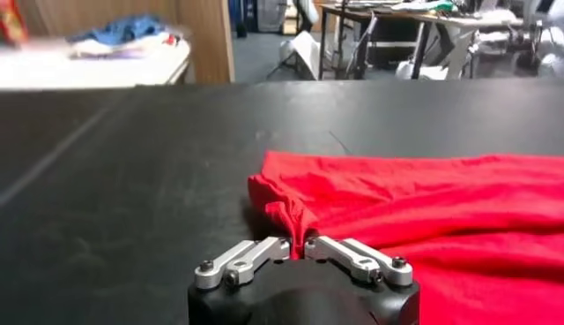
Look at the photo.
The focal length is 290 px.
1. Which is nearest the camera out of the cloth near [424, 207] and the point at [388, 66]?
The cloth near [424, 207].
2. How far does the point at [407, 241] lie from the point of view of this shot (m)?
About 0.240 m.
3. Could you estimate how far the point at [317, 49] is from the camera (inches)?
About 128.2 in.
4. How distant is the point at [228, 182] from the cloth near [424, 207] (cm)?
About 18.0 cm.
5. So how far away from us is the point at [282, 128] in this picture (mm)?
About 400 mm.
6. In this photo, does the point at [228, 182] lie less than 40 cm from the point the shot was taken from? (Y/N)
Y.
